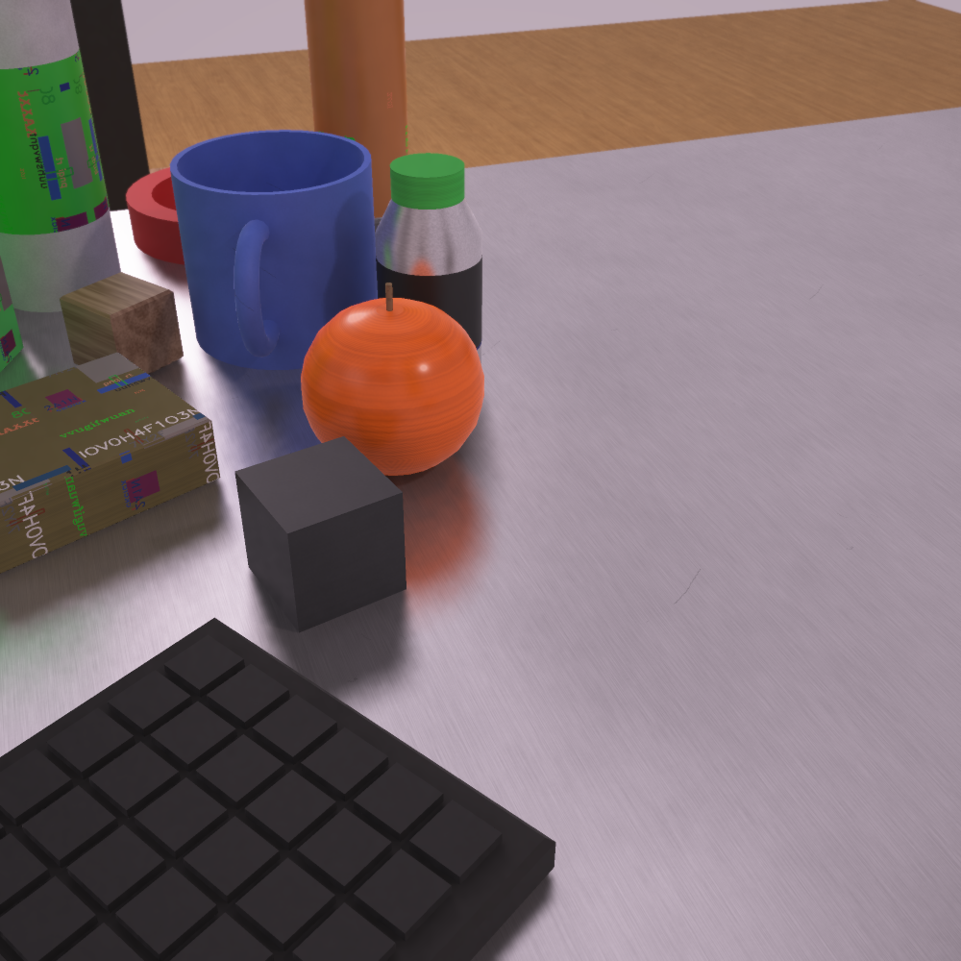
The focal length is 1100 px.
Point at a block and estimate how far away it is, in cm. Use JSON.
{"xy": [323, 531], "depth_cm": 33.7}
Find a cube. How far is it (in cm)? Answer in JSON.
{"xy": [123, 322], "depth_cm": 46.8}
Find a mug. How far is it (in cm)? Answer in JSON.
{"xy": [288, 234], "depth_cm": 46.1}
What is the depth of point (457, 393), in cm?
39.6
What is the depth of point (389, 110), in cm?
60.6
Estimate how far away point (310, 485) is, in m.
0.351
